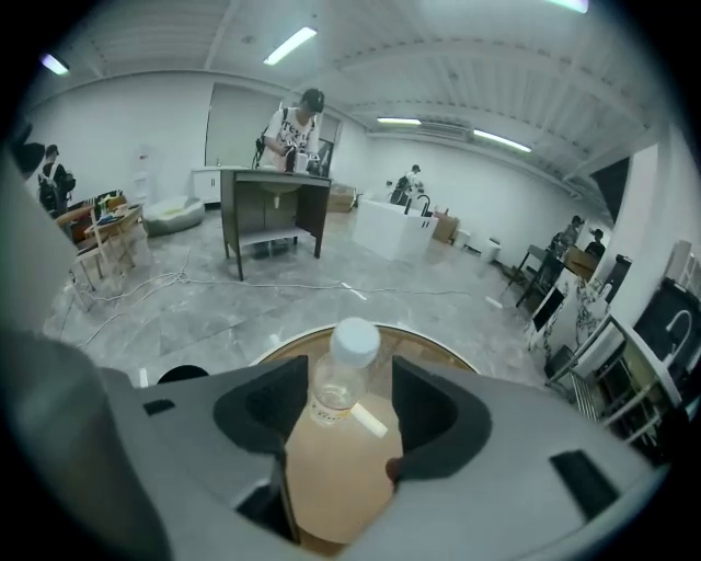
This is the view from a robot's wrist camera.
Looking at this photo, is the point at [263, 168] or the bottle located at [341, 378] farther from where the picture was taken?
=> the point at [263, 168]
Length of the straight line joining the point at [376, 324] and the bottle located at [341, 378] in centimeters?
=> 27 centimetres
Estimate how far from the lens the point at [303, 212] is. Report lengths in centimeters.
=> 153 centimetres
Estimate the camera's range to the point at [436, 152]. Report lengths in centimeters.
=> 341 centimetres
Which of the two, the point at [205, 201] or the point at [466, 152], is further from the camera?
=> the point at [466, 152]
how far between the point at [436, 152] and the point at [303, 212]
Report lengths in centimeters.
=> 424 centimetres
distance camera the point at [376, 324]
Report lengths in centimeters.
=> 40 centimetres
